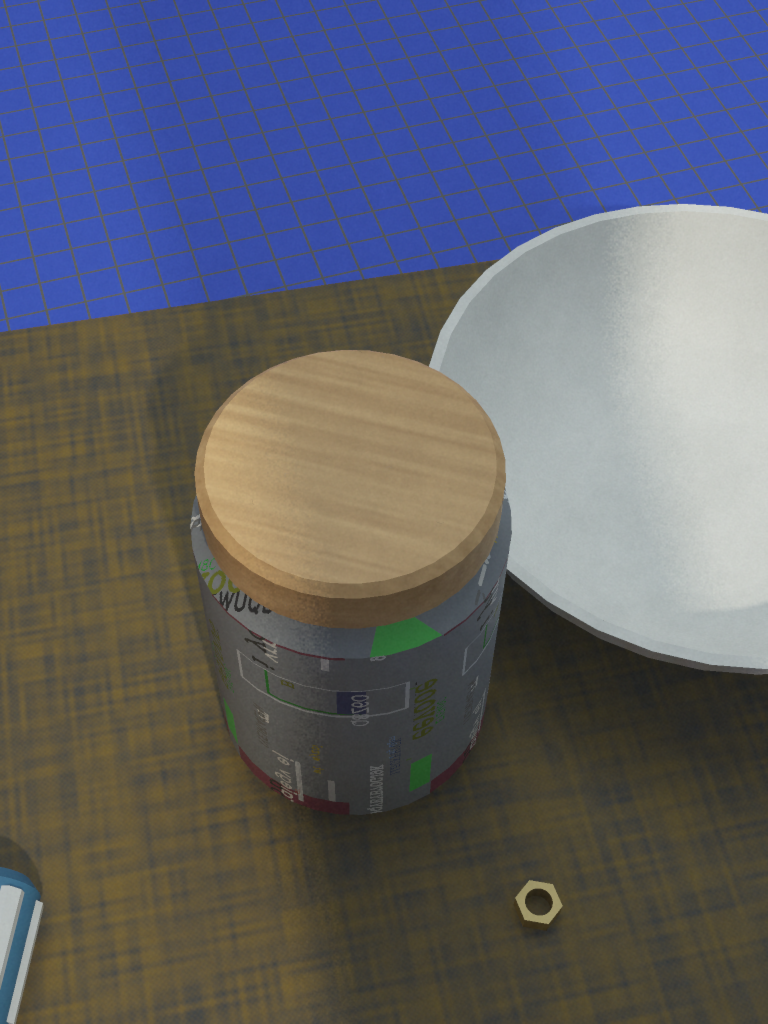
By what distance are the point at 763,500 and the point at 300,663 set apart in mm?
173

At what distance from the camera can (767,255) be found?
0.402 meters

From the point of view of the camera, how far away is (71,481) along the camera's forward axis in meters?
0.396

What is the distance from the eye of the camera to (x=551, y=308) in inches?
15.77

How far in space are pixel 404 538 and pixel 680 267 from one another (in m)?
0.186

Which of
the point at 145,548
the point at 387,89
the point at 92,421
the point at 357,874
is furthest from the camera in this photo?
the point at 387,89

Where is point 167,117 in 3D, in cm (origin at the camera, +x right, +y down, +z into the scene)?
(-7.7, -14.1, 49.1)

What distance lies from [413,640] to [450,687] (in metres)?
0.029

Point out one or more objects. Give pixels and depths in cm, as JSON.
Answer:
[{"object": "jar", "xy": [352, 575], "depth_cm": 25.6}]

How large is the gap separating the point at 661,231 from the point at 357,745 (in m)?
0.189

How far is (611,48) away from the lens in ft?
1.693

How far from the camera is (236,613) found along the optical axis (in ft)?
0.897

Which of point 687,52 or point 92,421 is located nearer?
point 92,421

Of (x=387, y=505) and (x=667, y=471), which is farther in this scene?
(x=667, y=471)

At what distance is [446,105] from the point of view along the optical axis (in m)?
0.496

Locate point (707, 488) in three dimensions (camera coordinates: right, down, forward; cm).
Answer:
(9.2, -0.7, 39.1)

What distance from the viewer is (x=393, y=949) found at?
319 mm

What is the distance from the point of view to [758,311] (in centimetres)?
40.7
